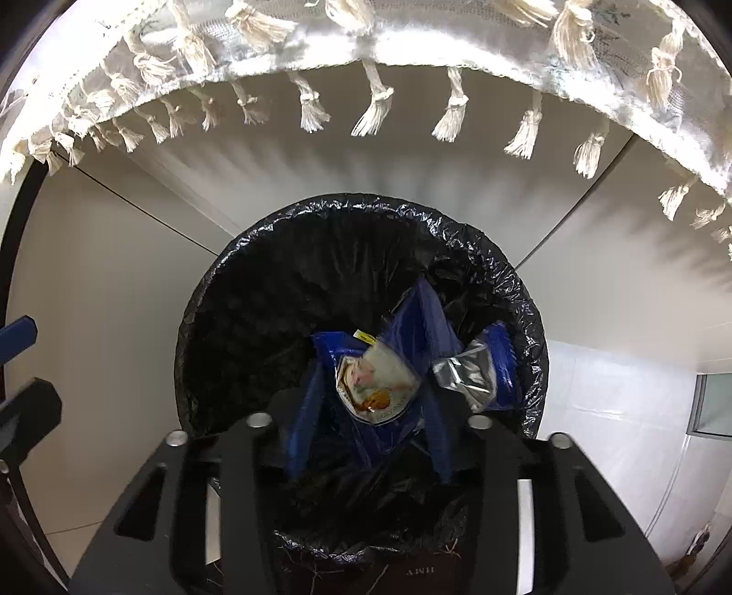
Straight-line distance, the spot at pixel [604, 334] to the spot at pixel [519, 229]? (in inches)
16.1 in
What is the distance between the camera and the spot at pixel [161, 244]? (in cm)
30.0 cm
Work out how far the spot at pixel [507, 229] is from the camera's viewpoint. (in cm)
22.0 cm
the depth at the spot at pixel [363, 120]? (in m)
0.098 m
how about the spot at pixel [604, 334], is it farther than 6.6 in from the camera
Yes
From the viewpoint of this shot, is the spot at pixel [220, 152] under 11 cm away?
No
